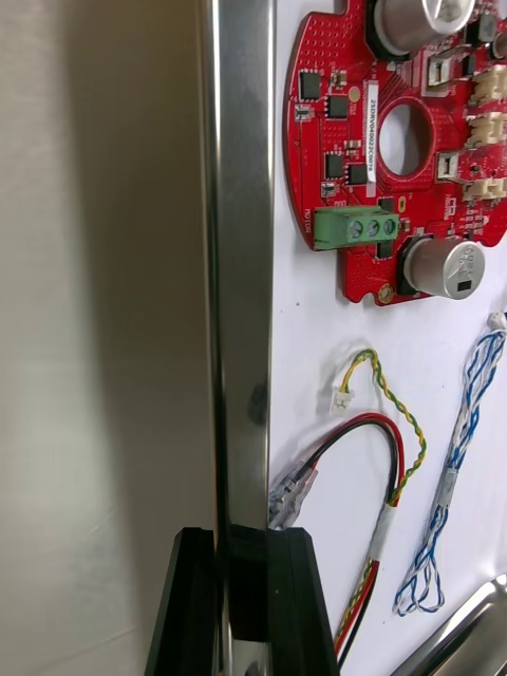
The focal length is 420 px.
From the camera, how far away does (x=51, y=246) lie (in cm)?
9.5

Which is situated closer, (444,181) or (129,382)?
(129,382)

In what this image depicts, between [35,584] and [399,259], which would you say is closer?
[35,584]

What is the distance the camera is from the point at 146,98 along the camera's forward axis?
98 mm

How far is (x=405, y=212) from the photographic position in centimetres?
16.4

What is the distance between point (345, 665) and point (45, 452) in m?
0.238

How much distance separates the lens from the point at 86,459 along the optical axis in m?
0.115

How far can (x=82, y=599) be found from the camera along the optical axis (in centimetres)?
12.4

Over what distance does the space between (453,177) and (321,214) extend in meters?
0.062

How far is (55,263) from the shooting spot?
9.6cm

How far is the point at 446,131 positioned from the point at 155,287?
0.131 m

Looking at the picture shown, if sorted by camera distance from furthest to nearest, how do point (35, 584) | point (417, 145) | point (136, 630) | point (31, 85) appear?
point (417, 145) → point (136, 630) → point (35, 584) → point (31, 85)

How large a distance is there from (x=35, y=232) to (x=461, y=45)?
0.149 m

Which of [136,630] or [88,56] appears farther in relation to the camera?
[136,630]

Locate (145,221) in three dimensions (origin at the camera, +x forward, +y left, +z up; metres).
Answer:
(0.106, 0.025, 0.030)

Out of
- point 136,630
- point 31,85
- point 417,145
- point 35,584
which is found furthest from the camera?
point 417,145

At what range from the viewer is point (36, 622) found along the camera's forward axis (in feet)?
0.388

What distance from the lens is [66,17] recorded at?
86mm

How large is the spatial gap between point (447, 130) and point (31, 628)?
21.9 centimetres

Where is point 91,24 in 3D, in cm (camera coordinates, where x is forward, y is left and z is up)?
(8.9, 3.3, 6.8)

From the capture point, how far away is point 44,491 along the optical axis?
111mm

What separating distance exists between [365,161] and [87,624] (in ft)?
0.588

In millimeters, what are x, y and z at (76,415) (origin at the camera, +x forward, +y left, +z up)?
(110, 45, -21)
